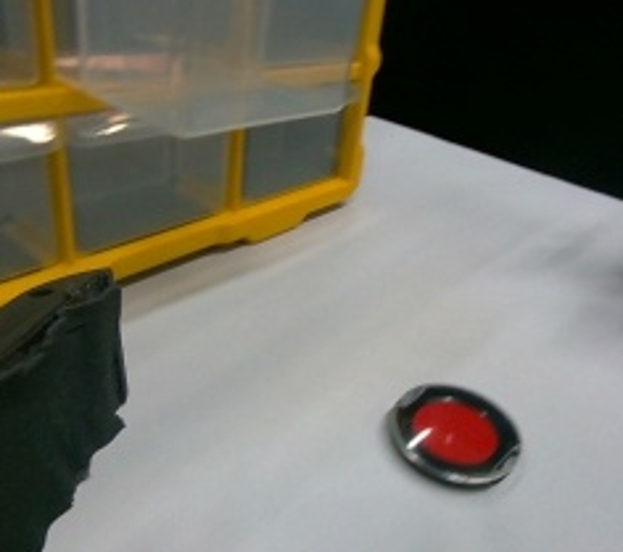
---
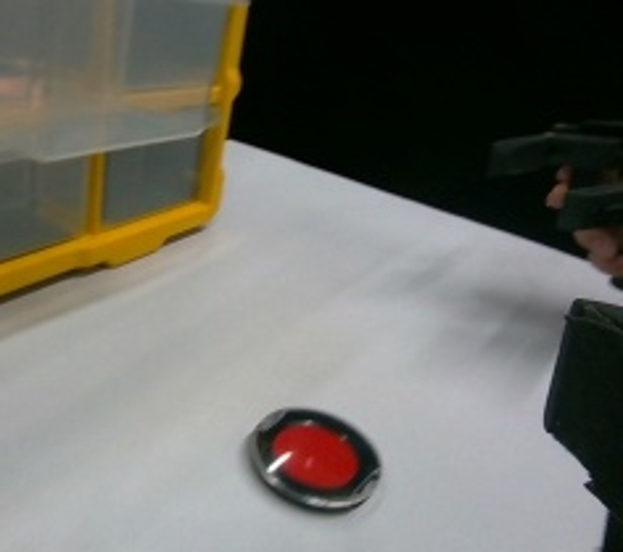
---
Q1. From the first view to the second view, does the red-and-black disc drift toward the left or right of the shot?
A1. Left.

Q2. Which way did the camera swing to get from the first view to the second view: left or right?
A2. Right.

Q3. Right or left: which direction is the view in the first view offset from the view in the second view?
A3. Left.

